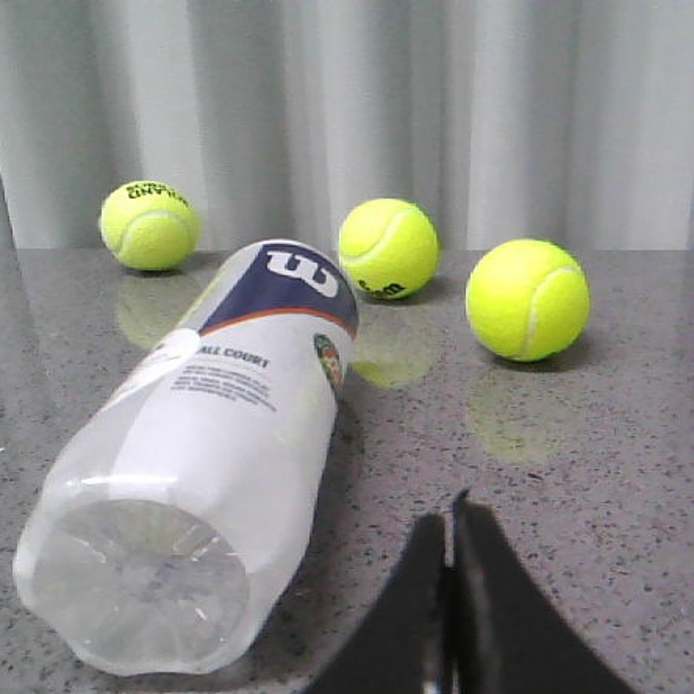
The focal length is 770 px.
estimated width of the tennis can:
2.8 inches
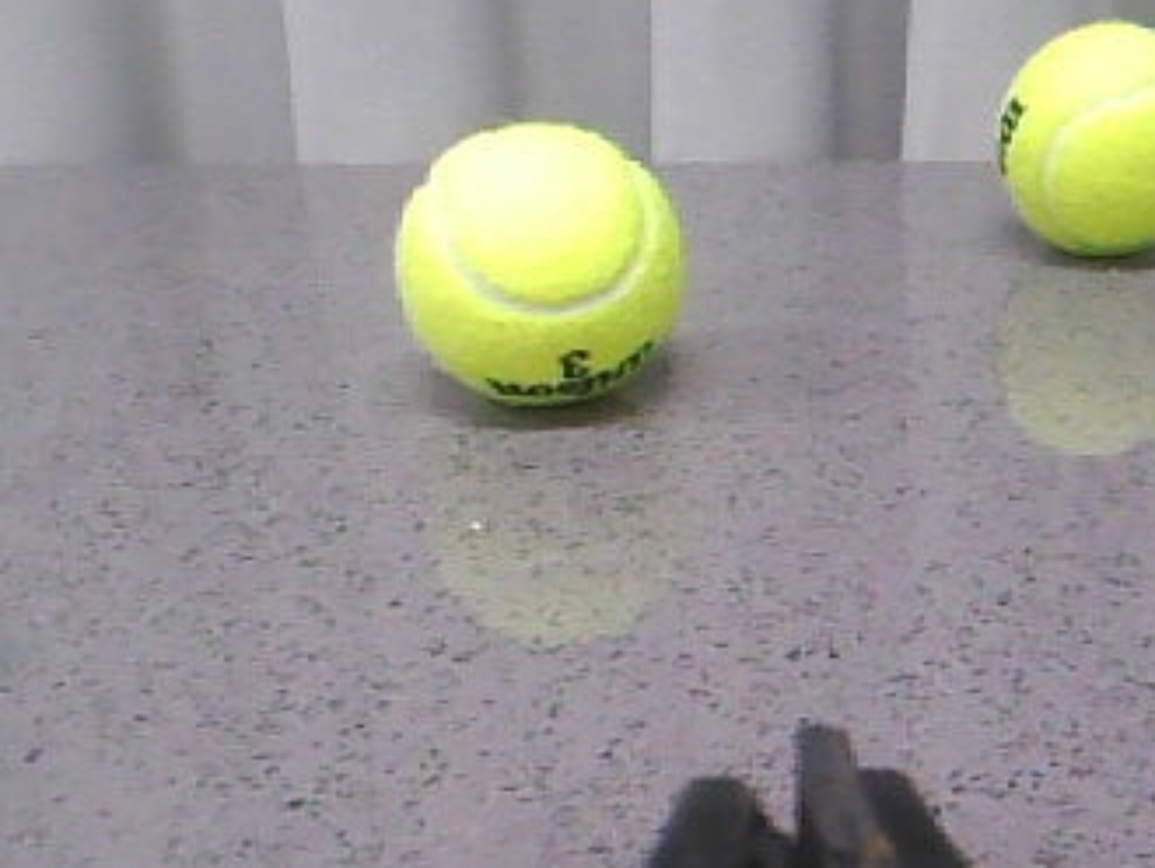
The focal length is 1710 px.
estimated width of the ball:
2.6 inches
